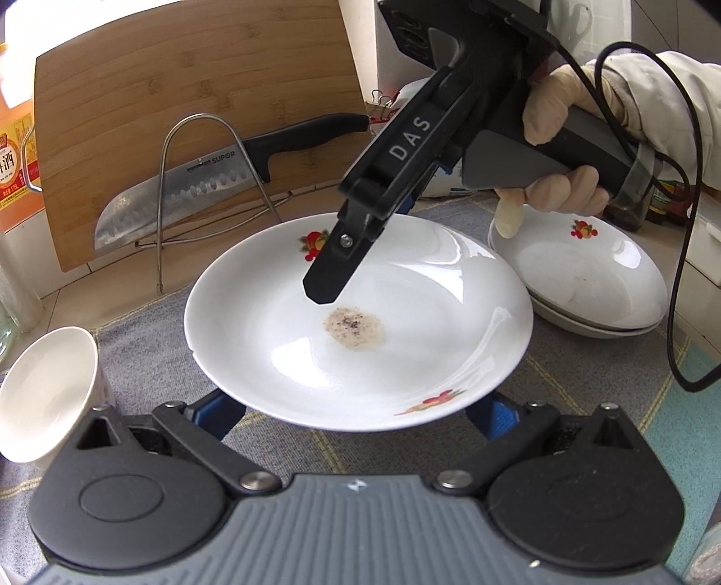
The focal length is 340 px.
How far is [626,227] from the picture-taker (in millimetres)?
347

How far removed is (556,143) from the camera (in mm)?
134

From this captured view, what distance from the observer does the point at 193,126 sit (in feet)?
0.816

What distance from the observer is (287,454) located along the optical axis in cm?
16.9

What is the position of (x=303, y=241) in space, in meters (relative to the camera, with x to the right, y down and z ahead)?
(-0.034, -0.039, 0.214)

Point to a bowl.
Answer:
(44, 392)

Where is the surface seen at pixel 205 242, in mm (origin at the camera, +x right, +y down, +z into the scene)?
(-167, -65, 341)

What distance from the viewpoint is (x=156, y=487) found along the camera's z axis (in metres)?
0.051

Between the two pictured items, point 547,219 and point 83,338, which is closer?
point 83,338

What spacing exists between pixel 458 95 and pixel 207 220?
340 millimetres

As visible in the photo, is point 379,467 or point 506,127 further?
point 379,467

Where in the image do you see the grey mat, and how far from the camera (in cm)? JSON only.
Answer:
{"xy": [148, 324], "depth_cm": 24.8}

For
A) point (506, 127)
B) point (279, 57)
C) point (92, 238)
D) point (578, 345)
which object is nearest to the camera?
point (506, 127)

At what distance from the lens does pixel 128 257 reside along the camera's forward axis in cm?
34.1

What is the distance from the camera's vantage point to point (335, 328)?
0.175m

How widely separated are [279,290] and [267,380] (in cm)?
6.7

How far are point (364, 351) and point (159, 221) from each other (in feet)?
0.744

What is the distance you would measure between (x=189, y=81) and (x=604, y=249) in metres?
0.441

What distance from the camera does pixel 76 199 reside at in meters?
0.219

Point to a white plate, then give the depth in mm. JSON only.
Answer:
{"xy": [419, 293], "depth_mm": 190}
